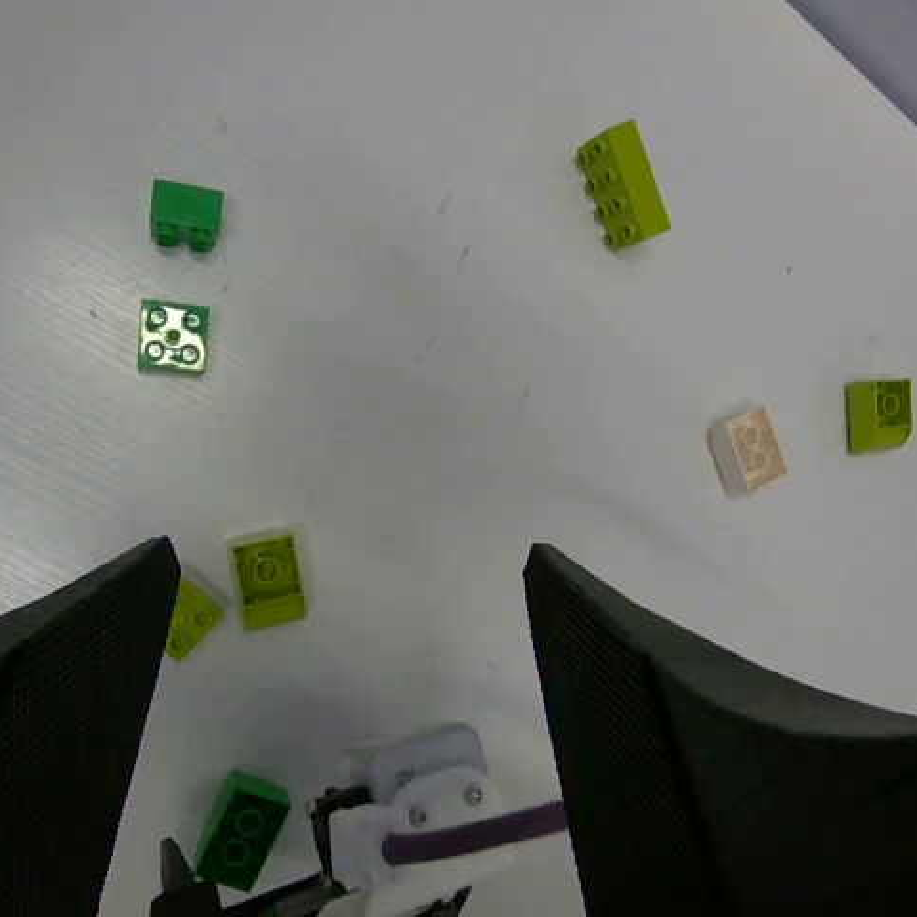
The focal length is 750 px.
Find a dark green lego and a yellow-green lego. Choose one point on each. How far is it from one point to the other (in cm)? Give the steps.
Dark green lego: pixel (241, 830), depth: about 36.5 cm
Yellow-green lego: pixel (623, 191), depth: about 40.7 cm
Gap in the image plane: about 38.6 cm
Depth gap = 40.7 - 36.5 = 4.2 cm
Straight-line distance = sqrt(gap in the image plane^2 + depth gap^2) = sqrt(38.6^2 + 4.2^2) = 38.8 cm
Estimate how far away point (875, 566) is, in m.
0.502
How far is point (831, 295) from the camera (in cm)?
48.4
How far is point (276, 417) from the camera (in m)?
0.386
